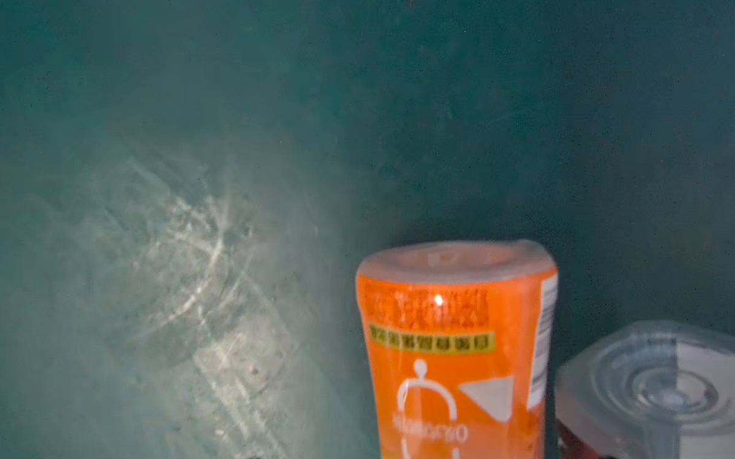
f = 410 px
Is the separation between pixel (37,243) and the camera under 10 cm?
nope

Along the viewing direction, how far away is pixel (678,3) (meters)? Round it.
I'd estimate 0.14 m.

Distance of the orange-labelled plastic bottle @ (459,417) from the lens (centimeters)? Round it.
Estimated at 10 cm.

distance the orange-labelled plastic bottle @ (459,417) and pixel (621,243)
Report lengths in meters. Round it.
0.10 m or so.

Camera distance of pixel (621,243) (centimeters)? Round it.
Estimated at 15 cm.

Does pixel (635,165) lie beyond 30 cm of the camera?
nope

